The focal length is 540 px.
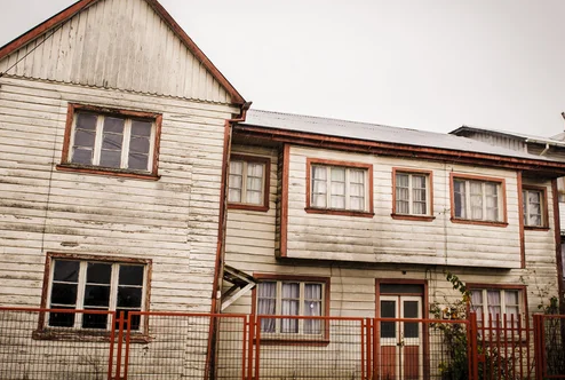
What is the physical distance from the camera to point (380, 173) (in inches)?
617

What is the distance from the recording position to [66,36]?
1218 centimetres

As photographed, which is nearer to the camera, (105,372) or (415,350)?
(105,372)

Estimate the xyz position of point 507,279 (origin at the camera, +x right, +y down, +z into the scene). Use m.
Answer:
(7.06, 2.82, 17.14)

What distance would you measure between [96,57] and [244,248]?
19.7 feet

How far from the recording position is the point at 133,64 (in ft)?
41.2

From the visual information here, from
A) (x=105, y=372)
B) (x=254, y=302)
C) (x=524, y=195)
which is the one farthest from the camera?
(x=524, y=195)

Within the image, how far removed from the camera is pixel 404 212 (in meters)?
15.8

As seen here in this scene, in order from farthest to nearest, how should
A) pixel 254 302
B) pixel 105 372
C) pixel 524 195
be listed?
pixel 524 195, pixel 254 302, pixel 105 372

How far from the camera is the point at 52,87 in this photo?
471 inches

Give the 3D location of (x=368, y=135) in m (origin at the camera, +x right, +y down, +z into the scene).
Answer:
(2.64, -1.66, 16.56)

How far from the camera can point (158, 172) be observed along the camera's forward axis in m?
12.3

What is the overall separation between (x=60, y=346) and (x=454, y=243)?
35.8 feet

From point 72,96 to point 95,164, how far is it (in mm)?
1620

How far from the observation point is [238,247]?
14.3 meters

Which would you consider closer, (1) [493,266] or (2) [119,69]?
(2) [119,69]

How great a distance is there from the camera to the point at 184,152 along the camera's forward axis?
1261 centimetres

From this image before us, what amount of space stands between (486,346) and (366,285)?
3808 millimetres

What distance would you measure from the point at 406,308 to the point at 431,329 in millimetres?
911

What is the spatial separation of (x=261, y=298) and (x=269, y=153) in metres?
3.99

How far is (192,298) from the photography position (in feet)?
39.6

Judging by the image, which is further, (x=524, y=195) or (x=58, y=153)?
(x=524, y=195)

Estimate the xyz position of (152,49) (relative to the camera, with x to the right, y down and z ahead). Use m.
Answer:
(-3.09, -3.33, 12.72)
